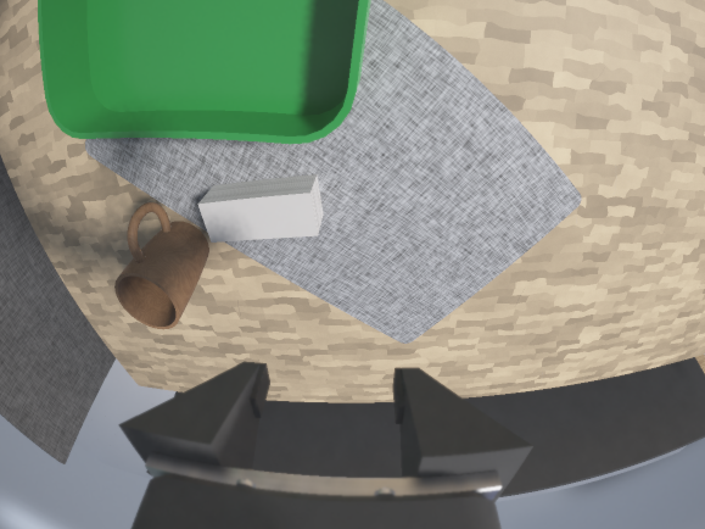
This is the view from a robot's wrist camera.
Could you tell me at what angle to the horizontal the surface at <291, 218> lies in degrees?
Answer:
Around 0°
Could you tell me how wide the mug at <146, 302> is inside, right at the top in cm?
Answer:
Around 6.6 centimetres
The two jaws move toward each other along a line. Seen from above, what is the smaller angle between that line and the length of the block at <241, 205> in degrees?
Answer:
Around 6°
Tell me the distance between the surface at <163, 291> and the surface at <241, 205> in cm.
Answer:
Around 14.8 centimetres
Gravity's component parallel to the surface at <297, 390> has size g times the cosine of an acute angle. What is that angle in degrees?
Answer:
Around 90°
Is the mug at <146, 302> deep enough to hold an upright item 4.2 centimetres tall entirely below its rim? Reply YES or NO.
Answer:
YES
